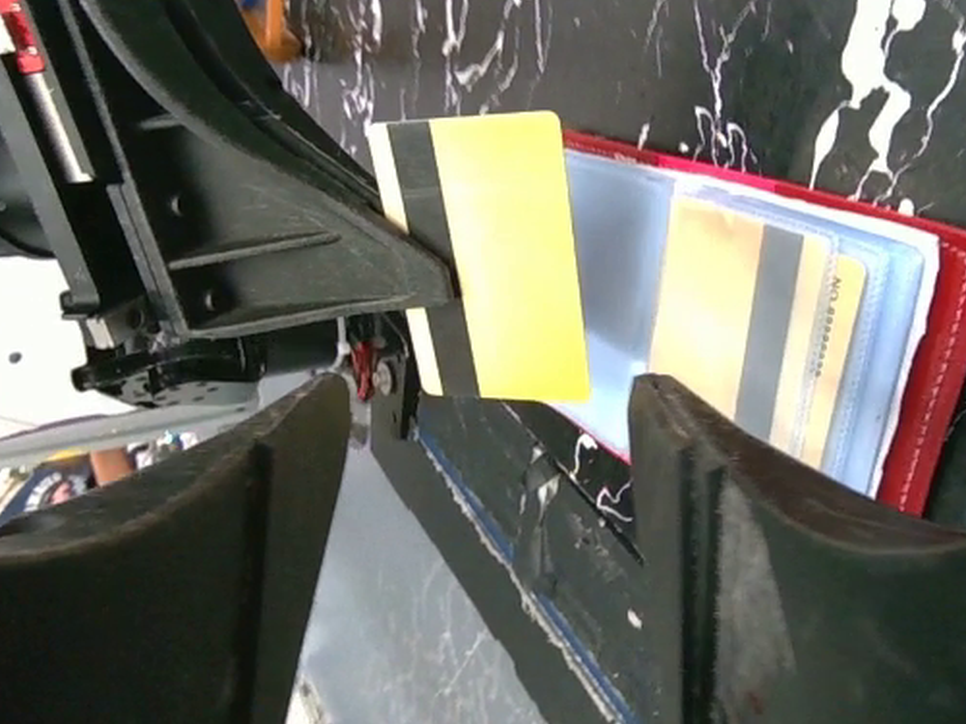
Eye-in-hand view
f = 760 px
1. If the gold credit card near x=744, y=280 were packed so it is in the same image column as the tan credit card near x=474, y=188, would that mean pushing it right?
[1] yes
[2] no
2
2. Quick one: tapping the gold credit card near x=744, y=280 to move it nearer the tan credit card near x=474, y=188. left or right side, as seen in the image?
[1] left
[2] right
2
